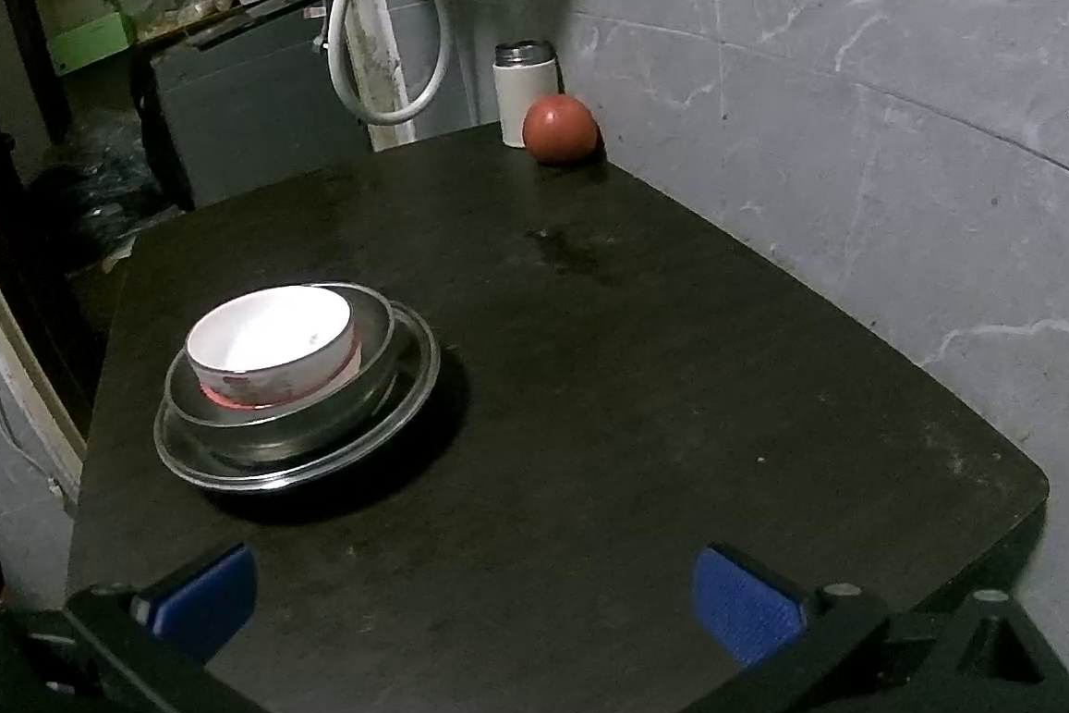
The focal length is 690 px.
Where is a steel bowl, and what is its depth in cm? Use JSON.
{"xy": [373, 378], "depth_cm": 33.5}
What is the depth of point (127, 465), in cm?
39.4
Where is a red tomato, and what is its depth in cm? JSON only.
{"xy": [561, 130], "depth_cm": 61.8}
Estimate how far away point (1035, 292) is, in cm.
25.0
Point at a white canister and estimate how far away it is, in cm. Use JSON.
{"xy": [524, 92], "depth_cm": 67.1}
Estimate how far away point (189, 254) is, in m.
0.64
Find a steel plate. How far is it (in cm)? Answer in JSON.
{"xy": [421, 371], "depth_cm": 36.2}
